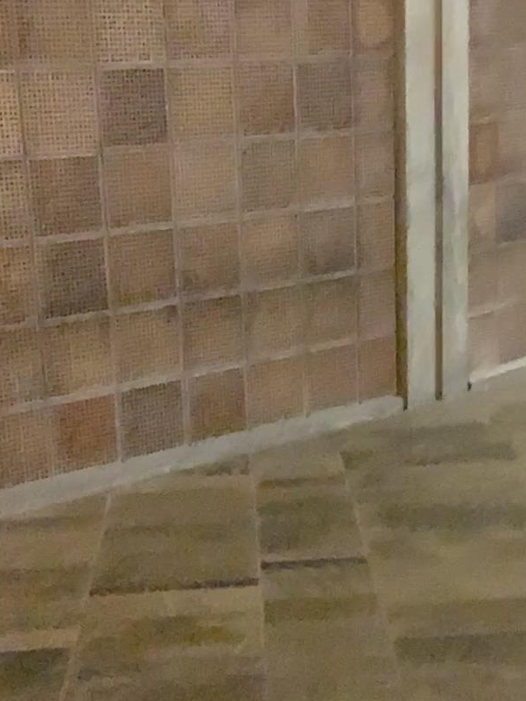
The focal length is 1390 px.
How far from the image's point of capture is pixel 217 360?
4775 mm

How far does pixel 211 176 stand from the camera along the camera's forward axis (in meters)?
4.63

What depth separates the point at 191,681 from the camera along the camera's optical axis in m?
3.13

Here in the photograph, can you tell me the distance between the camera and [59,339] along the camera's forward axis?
4.39 metres

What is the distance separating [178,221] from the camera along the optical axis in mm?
4582

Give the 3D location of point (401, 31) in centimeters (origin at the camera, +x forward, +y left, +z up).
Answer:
(498, -50, 114)

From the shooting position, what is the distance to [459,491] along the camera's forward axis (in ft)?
14.1

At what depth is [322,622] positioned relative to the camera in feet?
11.2

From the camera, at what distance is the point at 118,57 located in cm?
435

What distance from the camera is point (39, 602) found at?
362cm
